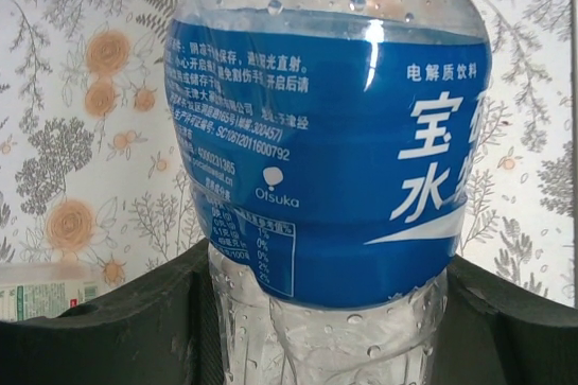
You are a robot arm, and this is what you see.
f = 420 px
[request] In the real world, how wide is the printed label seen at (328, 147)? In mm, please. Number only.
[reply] 52
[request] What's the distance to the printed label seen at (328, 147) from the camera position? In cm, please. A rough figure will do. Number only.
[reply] 6
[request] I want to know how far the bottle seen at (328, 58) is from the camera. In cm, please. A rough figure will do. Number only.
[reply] 6
